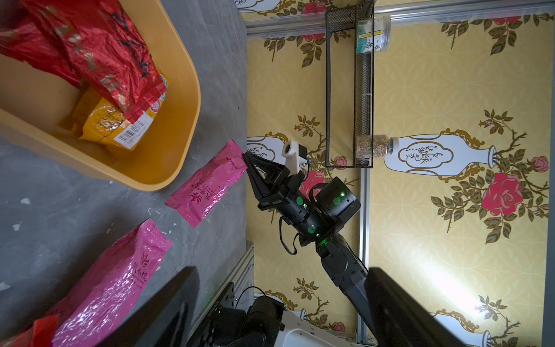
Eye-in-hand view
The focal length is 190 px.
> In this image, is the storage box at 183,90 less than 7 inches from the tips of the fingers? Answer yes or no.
no
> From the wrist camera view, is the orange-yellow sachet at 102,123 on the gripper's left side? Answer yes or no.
yes
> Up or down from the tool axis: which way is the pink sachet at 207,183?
down
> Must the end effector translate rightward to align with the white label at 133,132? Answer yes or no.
no
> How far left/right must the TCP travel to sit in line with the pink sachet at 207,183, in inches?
left by 4.2 inches
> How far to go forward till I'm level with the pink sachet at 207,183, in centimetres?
18.6 centimetres
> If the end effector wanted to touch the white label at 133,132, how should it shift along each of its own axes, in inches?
left by 6.0 inches, then up by 1.1 inches, then forward by 5.4 inches
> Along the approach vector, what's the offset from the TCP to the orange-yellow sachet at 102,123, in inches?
4.6 inches
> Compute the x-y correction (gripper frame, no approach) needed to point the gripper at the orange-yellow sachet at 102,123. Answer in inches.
left by 6.5 inches, then up by 1.7 inches
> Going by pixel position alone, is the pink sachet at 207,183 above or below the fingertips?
above
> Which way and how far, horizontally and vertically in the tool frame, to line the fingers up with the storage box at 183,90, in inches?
left by 4.9 inches, then up by 2.3 inches
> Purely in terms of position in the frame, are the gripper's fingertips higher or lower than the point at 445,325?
higher
